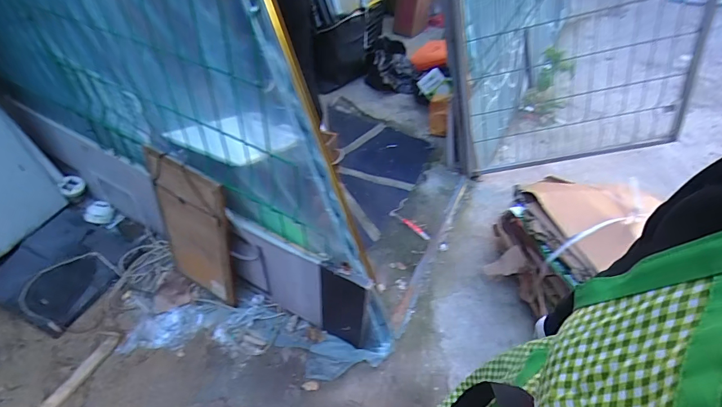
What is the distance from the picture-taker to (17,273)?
1543 millimetres

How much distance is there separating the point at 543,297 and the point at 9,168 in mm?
2091

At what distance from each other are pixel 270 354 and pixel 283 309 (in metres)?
0.18

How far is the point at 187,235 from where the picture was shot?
4.285 feet

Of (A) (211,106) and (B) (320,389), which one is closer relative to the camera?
(A) (211,106)

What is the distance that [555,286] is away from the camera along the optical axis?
1.31 metres

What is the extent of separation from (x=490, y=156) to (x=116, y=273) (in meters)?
1.91

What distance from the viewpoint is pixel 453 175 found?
2131 millimetres

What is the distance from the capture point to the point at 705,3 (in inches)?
60.04

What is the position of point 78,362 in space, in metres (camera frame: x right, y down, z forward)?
(-0.993, 0.557, 1.320)

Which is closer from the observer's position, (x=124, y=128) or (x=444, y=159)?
(x=124, y=128)

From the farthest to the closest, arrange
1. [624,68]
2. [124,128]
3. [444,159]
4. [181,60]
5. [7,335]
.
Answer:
[444,159]
[624,68]
[7,335]
[124,128]
[181,60]

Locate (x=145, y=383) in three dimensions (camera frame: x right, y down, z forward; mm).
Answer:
(-731, 609, 1272)

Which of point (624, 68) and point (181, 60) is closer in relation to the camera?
point (181, 60)

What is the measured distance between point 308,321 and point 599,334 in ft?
4.24

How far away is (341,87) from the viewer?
276.4 centimetres

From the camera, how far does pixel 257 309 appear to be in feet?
4.75

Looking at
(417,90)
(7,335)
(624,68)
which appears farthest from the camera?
(417,90)

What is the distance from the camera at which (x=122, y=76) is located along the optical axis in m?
1.07

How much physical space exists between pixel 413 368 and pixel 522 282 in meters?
0.54

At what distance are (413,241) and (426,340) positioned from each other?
489 mm

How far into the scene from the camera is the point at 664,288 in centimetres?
21.2

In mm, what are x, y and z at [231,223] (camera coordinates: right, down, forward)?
(-431, 66, 1247)
